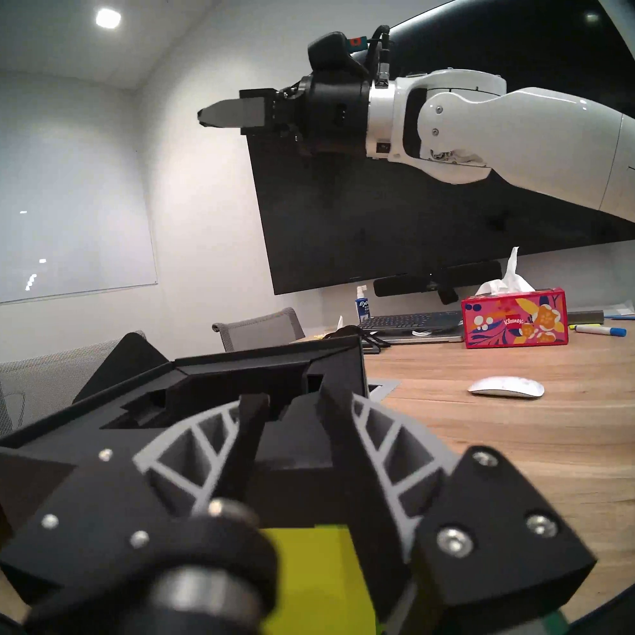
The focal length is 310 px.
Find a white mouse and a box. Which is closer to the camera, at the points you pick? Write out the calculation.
White mouse: pixel (502, 387), depth ~ 44.4 cm
Box: pixel (513, 318), depth ~ 67.0 cm
Depths: 44.4 < 67.0
Answer: white mouse
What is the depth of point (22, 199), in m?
1.842
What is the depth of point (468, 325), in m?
0.731
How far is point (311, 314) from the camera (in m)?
1.659
